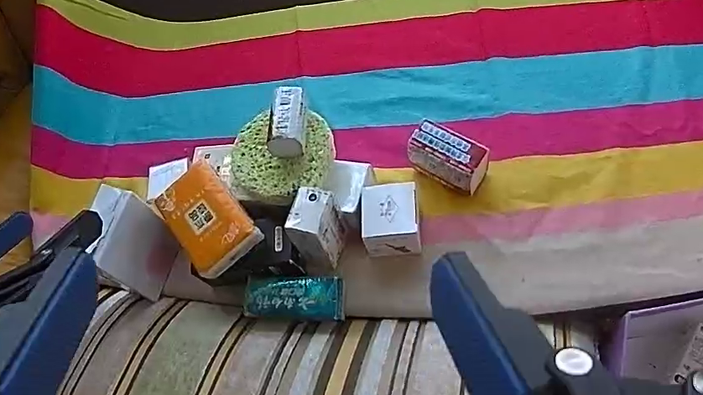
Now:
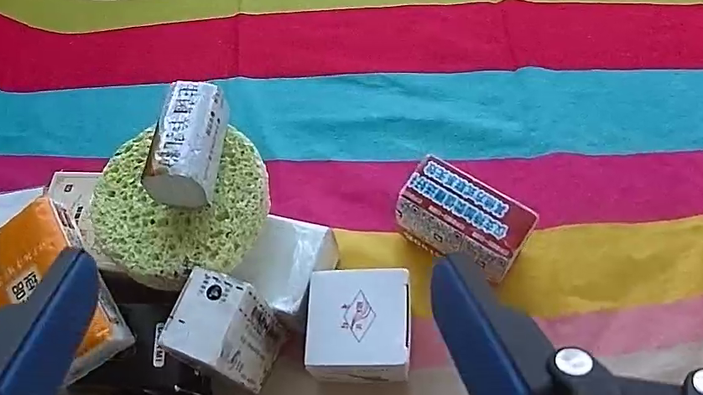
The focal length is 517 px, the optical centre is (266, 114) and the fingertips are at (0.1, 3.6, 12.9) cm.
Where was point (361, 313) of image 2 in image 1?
[390, 207]
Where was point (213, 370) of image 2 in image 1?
[314, 243]
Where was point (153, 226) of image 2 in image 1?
[271, 169]
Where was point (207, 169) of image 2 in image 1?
[301, 134]
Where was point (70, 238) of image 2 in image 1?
[221, 182]
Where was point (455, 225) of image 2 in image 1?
[440, 157]
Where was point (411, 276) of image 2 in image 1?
[416, 186]
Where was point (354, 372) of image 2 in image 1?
[389, 242]
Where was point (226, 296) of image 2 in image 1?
[319, 198]
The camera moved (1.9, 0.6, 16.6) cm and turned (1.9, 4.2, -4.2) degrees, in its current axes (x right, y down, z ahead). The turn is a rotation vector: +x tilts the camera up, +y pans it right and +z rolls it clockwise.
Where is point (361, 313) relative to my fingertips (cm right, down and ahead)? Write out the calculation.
Match in image 1: (390, 207)
Lens distortion: too large to triangulate
Depth: about 18.2 cm
Right of the camera: about 3.6 cm
Down from the camera: about 7.5 cm
From the fingertips = (right, down, depth) - fingertips = (3.6, 7.5, 18.2) - (0.1, 3.6, 12.9) = (3.5, 3.9, 5.3) cm
Between the fingers? no
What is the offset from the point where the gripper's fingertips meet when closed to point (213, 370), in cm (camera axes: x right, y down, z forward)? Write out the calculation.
Match in image 1: (314, 243)
Lens distortion: too large to triangulate
Depth: about 16.1 cm
Right of the camera: about -1.8 cm
Down from the camera: about 8.8 cm
From the fingertips = (right, down, depth) - fingertips = (-1.8, 8.8, 16.1) - (0.1, 3.6, 12.9) = (-1.9, 5.2, 3.2) cm
Between the fingers? no
